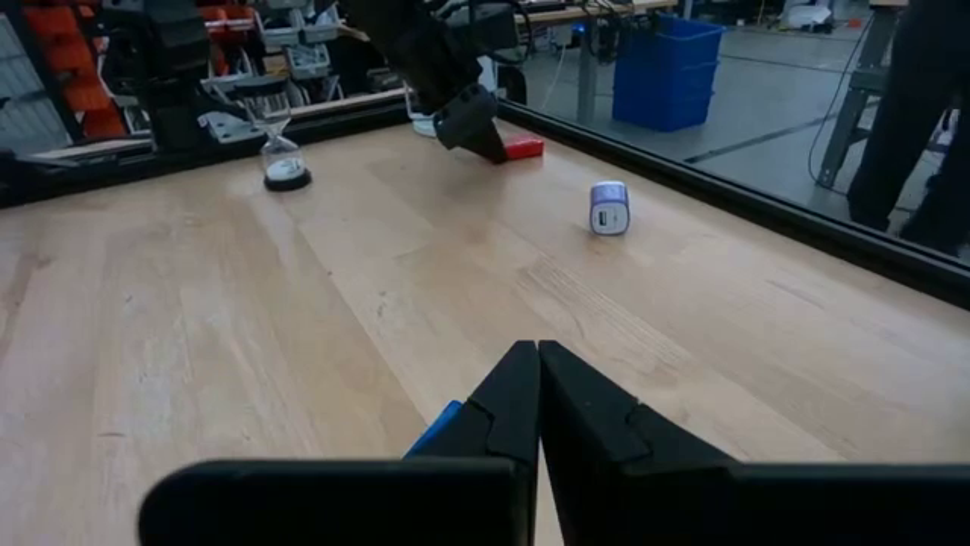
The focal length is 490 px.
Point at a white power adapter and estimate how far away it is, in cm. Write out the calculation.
Location: (608, 194)
Edge pixels: (610, 181), (610, 234)
Size in pixels = 234 - 181 = 53 px
Real size ≈ 4.1 cm
Distance = focal length × real size / size in pixels = 490 × 4.1 / 53 = 37.9 cm
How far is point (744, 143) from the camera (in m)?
2.868
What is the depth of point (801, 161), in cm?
259.4
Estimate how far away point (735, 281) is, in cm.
32.2
